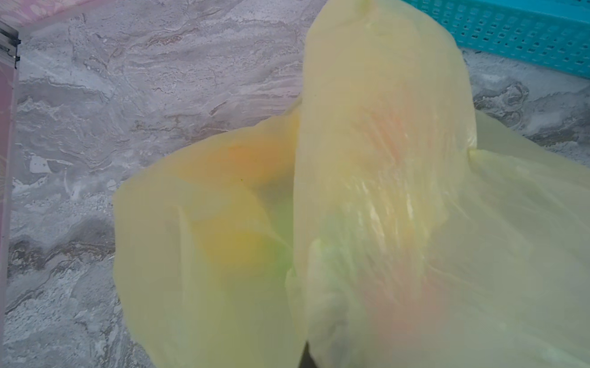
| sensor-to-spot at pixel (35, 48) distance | 463mm |
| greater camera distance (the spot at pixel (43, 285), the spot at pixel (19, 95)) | the spot at pixel (19, 95) |
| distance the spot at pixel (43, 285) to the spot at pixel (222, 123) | 253mm |
